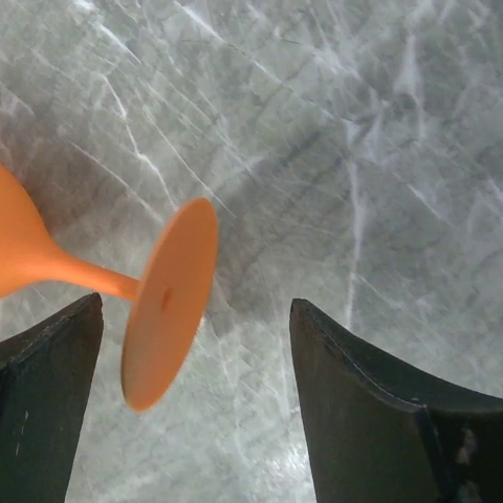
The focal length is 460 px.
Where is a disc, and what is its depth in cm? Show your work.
Location: (176, 278)
Opposite edges: (129, 406), (207, 201)
Size in pixels = sqrt((207 - 129)**2 + (406 - 201)**2) = 219 px
Physical size ~ 7.6 cm
Depth = focal length * physical size / size in pixels = 460 * 7.6 / 219 = 16.0 cm
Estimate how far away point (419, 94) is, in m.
0.158
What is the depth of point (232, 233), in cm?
18.8
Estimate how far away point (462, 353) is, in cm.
16.7
